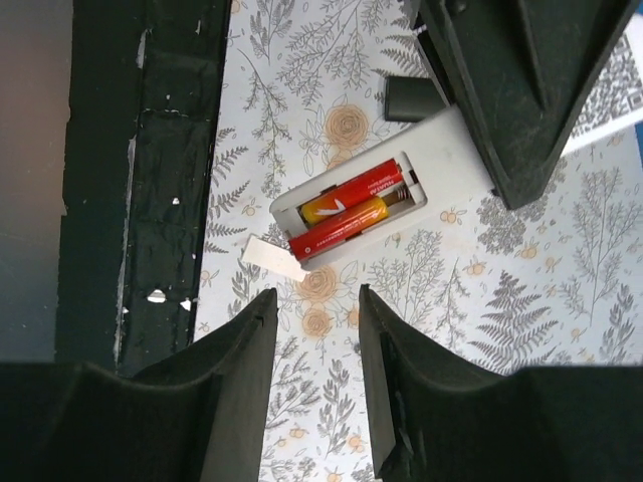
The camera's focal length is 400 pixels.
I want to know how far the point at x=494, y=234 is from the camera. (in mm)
Around 394 millimetres.
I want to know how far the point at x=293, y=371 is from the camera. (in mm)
Around 392 millimetres.
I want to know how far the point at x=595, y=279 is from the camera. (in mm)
Around 416 millimetres.
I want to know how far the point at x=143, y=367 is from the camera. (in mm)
Around 375 millimetres.
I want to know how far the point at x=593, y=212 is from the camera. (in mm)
Around 403 millimetres.
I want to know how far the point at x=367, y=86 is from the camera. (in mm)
Around 355 millimetres.
